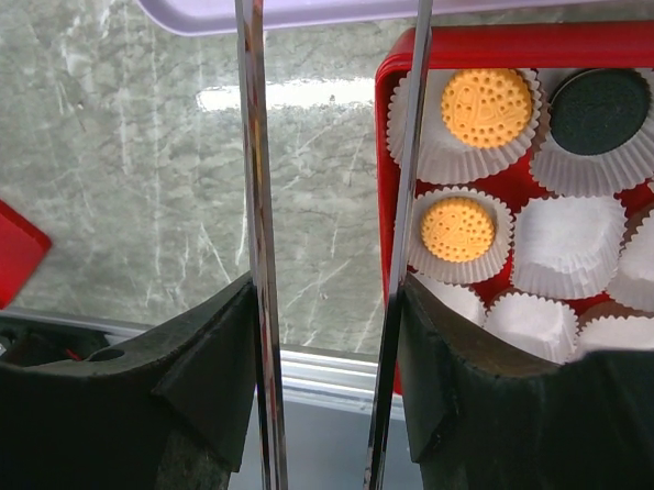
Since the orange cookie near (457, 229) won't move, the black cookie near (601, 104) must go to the left in the image to meet it.
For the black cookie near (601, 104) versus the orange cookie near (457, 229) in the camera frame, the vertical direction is up.
